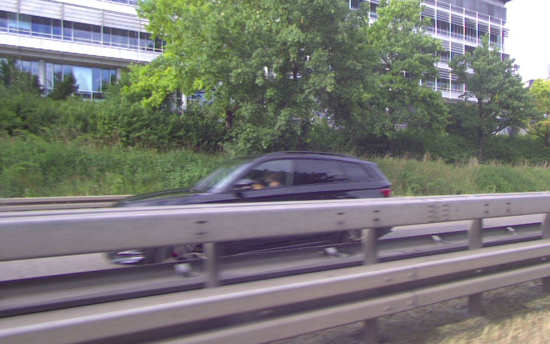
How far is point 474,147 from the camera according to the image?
115 ft

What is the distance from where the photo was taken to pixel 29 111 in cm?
1859

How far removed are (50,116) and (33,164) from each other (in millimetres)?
6614

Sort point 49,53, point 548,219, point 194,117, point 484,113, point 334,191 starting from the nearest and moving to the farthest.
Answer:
1. point 334,191
2. point 548,219
3. point 194,117
4. point 49,53
5. point 484,113

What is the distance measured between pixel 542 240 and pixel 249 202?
9.94 feet

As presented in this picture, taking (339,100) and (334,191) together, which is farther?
(339,100)

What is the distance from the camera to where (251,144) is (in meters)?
16.4

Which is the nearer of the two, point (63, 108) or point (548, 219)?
point (548, 219)

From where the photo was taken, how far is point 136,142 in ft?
67.7

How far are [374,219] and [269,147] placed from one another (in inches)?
559

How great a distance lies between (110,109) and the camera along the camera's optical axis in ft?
65.7

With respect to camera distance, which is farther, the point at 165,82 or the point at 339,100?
the point at 165,82

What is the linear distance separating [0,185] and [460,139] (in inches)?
1303

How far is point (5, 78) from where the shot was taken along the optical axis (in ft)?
74.2

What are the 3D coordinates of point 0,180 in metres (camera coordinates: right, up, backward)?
(-5.07, -0.14, -7.52)

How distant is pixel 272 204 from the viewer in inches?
110

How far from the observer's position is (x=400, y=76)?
2646 centimetres

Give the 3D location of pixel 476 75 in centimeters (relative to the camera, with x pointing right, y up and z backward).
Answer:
(1616, 740, -3016)

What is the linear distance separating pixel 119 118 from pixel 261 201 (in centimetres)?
1913

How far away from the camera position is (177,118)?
22.8 metres

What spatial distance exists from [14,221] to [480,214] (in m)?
7.85

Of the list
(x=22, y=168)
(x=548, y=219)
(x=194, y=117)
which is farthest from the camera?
(x=194, y=117)

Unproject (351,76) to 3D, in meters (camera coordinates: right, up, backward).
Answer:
(3.18, 3.76, -15.77)
